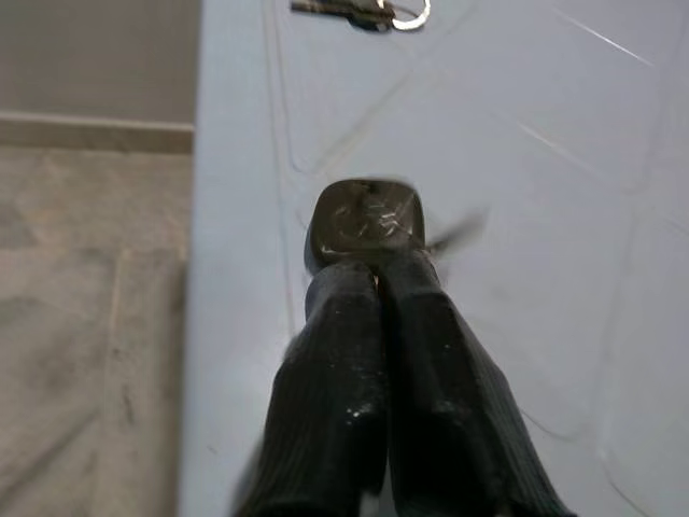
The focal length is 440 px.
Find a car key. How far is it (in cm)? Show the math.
Position in the image: (367, 221)
Edges: (308, 231), (421, 205)
Size in pixels = √((421 - 308)² + (231 - 205)²) = 116 px
Physical size ≈ 3.5 cm
Distance = focal length × physical size / size in pixels = 440 × 3.5 / 116 = 13.3 cm
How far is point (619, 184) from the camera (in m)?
0.172
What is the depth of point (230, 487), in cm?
9.0
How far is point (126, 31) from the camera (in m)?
0.834
